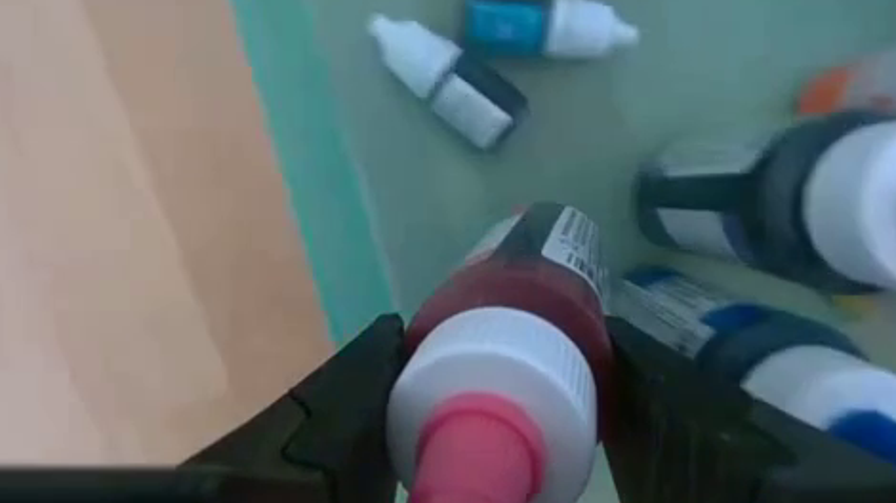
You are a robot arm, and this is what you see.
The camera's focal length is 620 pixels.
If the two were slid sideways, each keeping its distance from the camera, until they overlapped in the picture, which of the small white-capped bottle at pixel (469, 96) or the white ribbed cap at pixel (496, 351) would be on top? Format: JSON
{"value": "the white ribbed cap"}

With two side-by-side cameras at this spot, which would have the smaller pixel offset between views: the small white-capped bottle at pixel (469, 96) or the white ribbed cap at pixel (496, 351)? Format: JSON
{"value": "the small white-capped bottle"}

